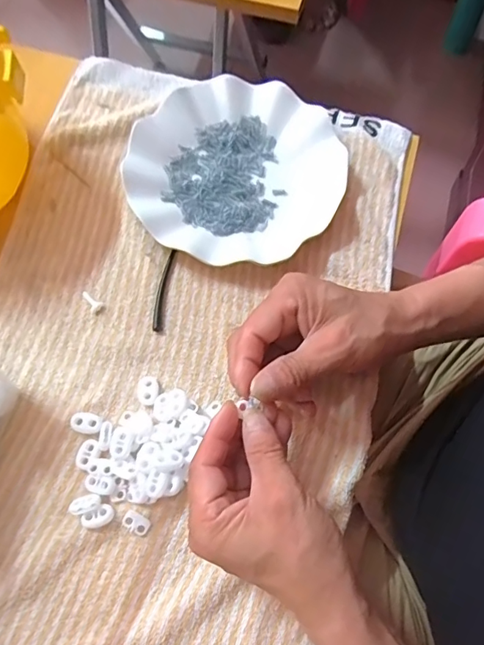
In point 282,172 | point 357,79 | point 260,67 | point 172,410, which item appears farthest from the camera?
point 357,79

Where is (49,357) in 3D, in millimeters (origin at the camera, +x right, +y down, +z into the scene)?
(-150, 31, 383)

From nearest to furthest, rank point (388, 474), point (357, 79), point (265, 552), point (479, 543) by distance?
point (265, 552)
point (479, 543)
point (388, 474)
point (357, 79)

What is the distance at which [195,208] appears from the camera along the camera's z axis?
42.9 cm

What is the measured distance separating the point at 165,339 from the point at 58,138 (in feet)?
0.723

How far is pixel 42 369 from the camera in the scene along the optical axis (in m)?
0.379

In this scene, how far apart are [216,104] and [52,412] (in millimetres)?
306

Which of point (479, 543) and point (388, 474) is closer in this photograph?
point (479, 543)

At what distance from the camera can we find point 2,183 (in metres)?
0.416

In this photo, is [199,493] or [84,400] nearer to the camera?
[199,493]

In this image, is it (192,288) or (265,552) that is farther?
(192,288)

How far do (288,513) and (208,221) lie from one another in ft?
0.867

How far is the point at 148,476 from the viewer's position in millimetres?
322

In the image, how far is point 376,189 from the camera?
1.447ft

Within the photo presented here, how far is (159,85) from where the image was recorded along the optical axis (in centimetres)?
50.4

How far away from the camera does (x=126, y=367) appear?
1.234ft

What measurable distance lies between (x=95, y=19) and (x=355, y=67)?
0.580 m

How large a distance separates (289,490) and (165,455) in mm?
107

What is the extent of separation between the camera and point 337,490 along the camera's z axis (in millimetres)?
322

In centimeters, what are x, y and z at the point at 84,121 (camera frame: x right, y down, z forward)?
(-14.2, -17.7, 48.1)

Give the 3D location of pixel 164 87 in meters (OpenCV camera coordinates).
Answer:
(-0.072, -0.218, 0.503)

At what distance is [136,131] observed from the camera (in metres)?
0.445

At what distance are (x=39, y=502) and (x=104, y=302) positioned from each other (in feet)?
0.536
